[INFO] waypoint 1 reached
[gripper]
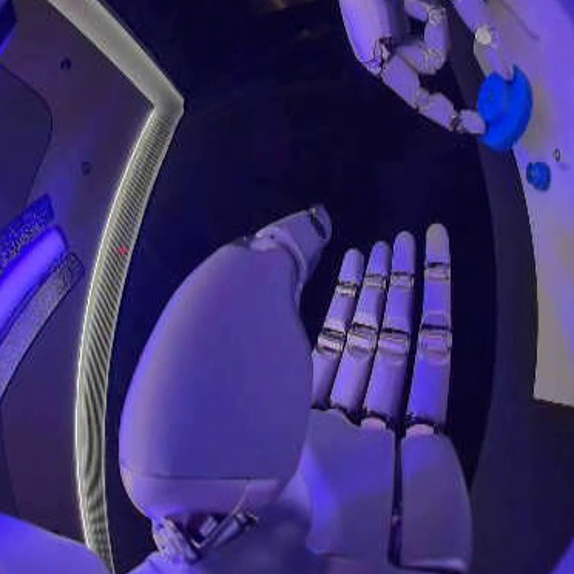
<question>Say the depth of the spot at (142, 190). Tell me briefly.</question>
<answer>Around 1.20 m.</answer>
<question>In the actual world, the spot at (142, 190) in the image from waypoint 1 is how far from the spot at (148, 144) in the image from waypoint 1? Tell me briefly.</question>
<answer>Looks like 0.32 m.</answer>
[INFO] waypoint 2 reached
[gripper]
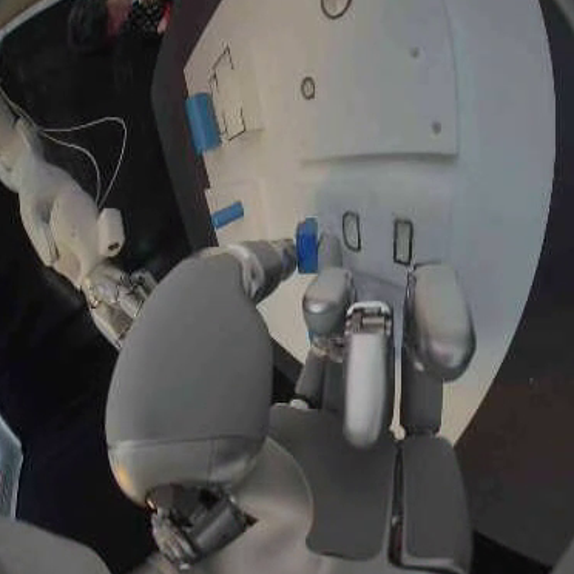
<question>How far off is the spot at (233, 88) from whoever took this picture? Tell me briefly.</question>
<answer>Roughly 0.15 m.</answer>
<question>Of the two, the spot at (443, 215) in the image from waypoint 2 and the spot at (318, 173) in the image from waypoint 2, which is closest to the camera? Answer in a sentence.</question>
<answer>It looks like the spot at (443, 215) in the image from waypoint 2 is nearer.</answer>
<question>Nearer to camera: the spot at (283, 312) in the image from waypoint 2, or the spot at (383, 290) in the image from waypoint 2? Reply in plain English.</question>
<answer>The spot at (383, 290) in the image from waypoint 2, it seems.</answer>
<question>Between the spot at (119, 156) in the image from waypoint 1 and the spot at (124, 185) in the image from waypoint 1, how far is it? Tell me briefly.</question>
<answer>Roughly 0.20 m in a straight line.</answer>
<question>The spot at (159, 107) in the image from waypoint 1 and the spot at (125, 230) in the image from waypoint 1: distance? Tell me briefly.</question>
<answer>About 0.91 m, straight-line.</answer>
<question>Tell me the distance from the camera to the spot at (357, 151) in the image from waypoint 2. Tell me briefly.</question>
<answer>Roughly 0.11 m.</answer>
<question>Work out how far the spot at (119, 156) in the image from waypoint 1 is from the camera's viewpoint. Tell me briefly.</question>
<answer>Depth: 1.09 m.</answer>
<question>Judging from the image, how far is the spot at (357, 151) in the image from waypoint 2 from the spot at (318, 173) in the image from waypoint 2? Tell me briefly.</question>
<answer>Looks like 0.04 m.</answer>
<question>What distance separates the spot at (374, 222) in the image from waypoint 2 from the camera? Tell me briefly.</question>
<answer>Around 0.12 m.</answer>
